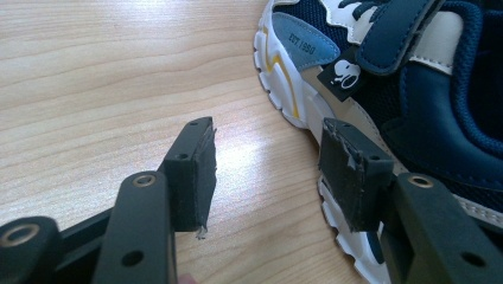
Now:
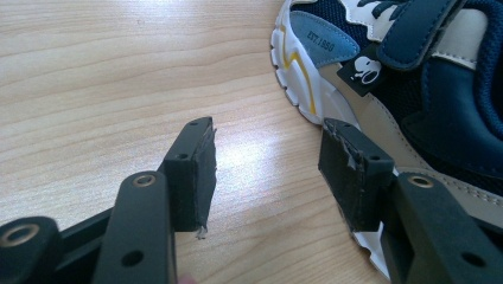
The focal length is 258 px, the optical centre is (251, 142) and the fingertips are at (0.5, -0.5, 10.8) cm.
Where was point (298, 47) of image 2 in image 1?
[280, 50]
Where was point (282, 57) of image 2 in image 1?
[265, 60]
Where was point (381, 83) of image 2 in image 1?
[360, 88]
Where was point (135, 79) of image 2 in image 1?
[111, 87]
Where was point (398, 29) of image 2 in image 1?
[376, 32]
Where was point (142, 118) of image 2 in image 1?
[119, 128]
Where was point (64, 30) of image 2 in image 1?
[36, 37]
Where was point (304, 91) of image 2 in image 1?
[287, 95]
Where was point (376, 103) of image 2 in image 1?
[357, 108]
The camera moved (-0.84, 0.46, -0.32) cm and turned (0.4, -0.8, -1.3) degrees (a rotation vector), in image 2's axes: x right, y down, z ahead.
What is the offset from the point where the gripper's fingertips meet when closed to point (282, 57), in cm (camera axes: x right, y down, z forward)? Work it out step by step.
Same point in image 1: (265, 60)
Lens distortion: small
Without the rotation = (265, 60) rotated by (-0.4, 0.8, 1.3) degrees = (270, 62)
Parallax in x = 270 − 282 = -12 px
Pixels from centre = 270 − 251 = 19 px
Depth = (focal length × move right − pixels from centre × move ahead) / parallax = (258 × (-0.84) − 19 × (-0.32)) / (-12) = (-216.72 − (-6.08)) / (-12) = -210.64 / (-12) = 17.6 cm
Right of the camera = (x − centre x) × depth / focal length = (282 − 251) × 17.6 / 258 = 2.1 cm
Down from the camera = (y − centre y) × depth / focal length = (57 − 142) × 17.6 / 258 = -5.8 cm
From the fingertips = (right, down, depth) − fingertips = (2.1, -5.8, 17.6) − (0.5, -0.5, 10.8) = (1.6, -5.3, 6.8) cm
Between the fingers? no
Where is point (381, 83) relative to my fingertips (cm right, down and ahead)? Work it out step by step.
Same point in image 1: (360, 88)
Lens distortion: small
Without the rotation = (360, 88) rotated by (-0.4, 0.8, 1.3) degrees = (365, 92)
Parallax in x = 365 − 381 = -16 px
Pixels from centre = 365 − 251 = 114 px
Depth = (focal length × move right − pixels from centre × move ahead) / parallax = (258 × (-0.84) − 114 × (-0.32)) / (-16) = (-216.72 − (-36.48)) / (-16) = -180.24 / (-16) = 11.3 cm
Right of the camera = (x − centre x) × depth / focal length = (381 − 251) × 11.3 / 258 = 5.7 cm
Down from the camera = (y − centre y) × depth / focal length = (83 − 142) × 11.3 / 258 = -2.6 cm
From the fingertips = (right, down, depth) − fingertips = (5.7, -2.6, 11.3) − (0.5, -0.5, 10.8) = (5.2, -2.1, 0.5) cm
Between the fingers? no
